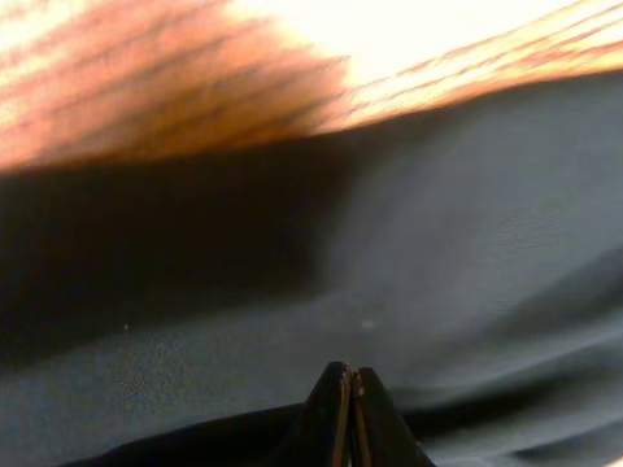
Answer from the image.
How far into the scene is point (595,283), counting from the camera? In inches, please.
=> I'd estimate 5.4 in.
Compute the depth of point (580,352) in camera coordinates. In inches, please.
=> 5.7 in, roughly.
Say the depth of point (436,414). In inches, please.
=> About 5.7 in.
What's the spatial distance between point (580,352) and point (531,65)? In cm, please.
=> Close to 10.4 cm.
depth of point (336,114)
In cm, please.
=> Close to 11.6 cm.
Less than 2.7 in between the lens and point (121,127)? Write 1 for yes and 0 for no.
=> 0
